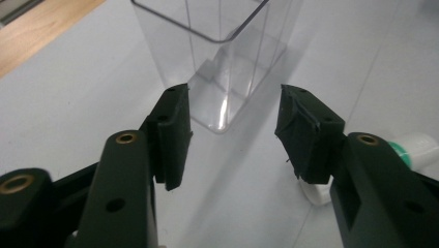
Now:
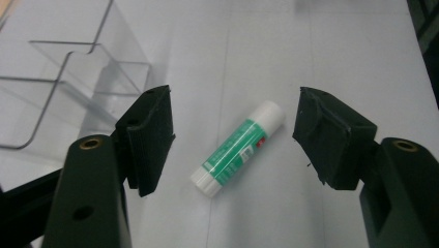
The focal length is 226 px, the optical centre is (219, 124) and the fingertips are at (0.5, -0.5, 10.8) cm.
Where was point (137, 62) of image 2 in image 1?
[274, 38]
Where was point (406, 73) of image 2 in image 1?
out of view
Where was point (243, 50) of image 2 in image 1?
[392, 73]
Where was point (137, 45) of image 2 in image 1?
[283, 21]
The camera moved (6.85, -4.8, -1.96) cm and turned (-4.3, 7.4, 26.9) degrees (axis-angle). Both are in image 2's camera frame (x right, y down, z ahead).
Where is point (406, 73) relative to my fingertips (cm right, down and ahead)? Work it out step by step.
Same point in image 1: out of view, so can't triangulate
Depth ≈ 22.0 cm
Right of the camera ≈ 18.4 cm
Down from the camera ≈ -5.0 cm
Offset = (right, down, depth) - fingertips = (18.4, -5.0, 22.0) - (0.5, -0.5, 10.8) = (17.9, -4.5, 11.2) cm
Between the fingers? no
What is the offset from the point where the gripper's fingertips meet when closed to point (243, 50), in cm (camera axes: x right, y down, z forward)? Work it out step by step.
Same point in image 1: (392, 73)
Lens distortion: small
Without the rotation = (392, 73) rotated by (4.3, -7.4, -26.9) degrees = (313, -4)
Shift in x = 313 - 243 = 70 px
Pixels from centre = 313 - 219 = 94 px
Depth = (focal length · move right - pixels from centre · move ahead) / shift = (226 · 6.85 - 94 · (-1.96)) / 70 = (1548.1 - (-184.24)) / 70 = 1732.34 / 70 = 24.7 cm
Right of the camera = (x - centre x) · depth / focal length = (243 - 219) · 24.7 / 226 = 2.6 cm
Down from the camera = (y - centre y) · depth / focal length = (50 - 124) · 24.7 / 226 = -8.1 cm
Offset = (right, down, depth) - fingertips = (2.6, -8.1, 24.7) - (0.5, -0.5, 10.8) = (2.1, -7.6, 13.9) cm
Between the fingers? no
